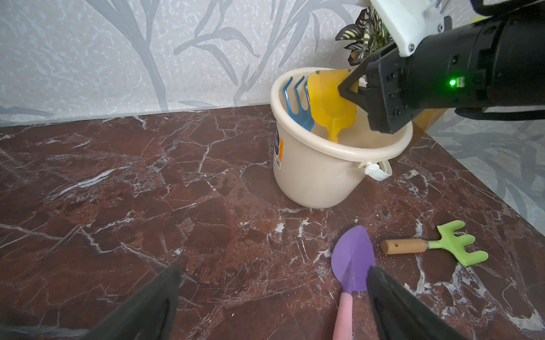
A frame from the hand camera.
Which way to the shovel at pixel (331,100) from the tool tip, left or right?
right
What is the Euclidean distance from the gripper fingertips to the trowel at pixel (352,258) in centimetres?
About 29.0 centimeters straight-line.
As the gripper's camera sees it, which way, up or down, to aim at the shovel at pixel (331,100)?
Needs to go up.
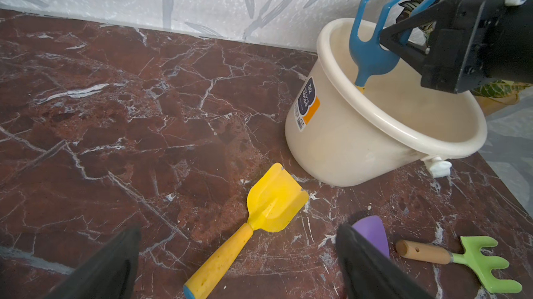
Which way to the cream plastic bucket at pixel (358,144) from the tool tip, left or right?
right
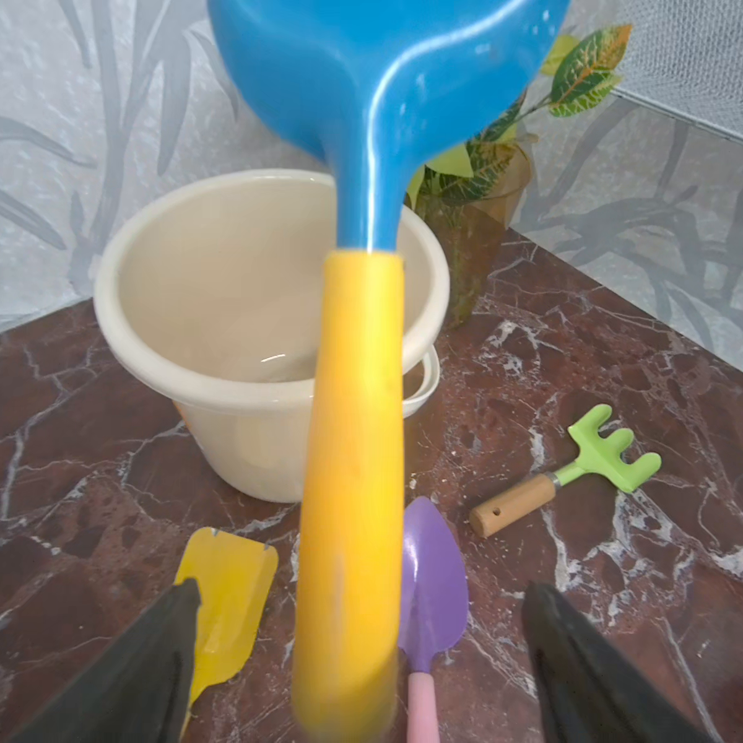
Which way to the bucket at pixel (240,444) from the tool tip, left or right?
left
